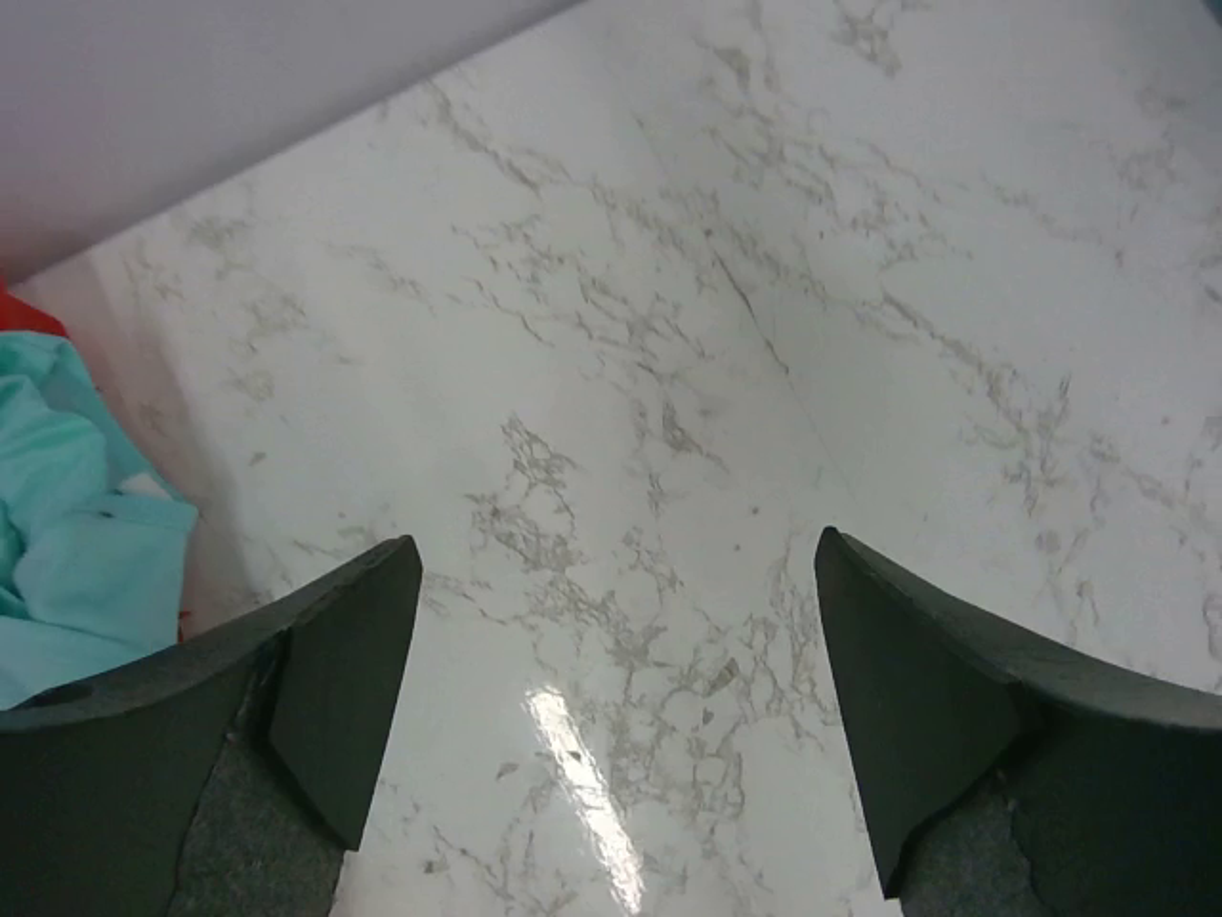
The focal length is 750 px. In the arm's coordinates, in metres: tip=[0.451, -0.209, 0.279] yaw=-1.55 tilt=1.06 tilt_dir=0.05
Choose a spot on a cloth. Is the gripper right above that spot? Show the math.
Cloth: at (96, 530)
Spot straight below the gripper: (652, 581)
Gap right in the image ≈ -0.254 m
Gap up in the image ≈ 0.023 m
Image right, in the arm's axes = (cos(yaw), sin(yaw)) = (cos(-1.55), sin(-1.55)) = (0.021, -1.000)
Image up, in the arm's axes = (-sin(yaw), cos(yaw)) = (1.000, 0.021)
Move = gap right × image right + gap up × image up = -0.254 × (0.021, -1.000) + 0.023 × (1.000, 0.021) = (0.018, 0.254) m
Target = tip + move = (0.451, -0.209) + (0.018, 0.254) = (0.469, 0.045) m
Distance to move = √(0.018² + 0.254²) = 0.255 m
Lined up (within 0.02 m)? 0.255 ≥ 0.02, so no
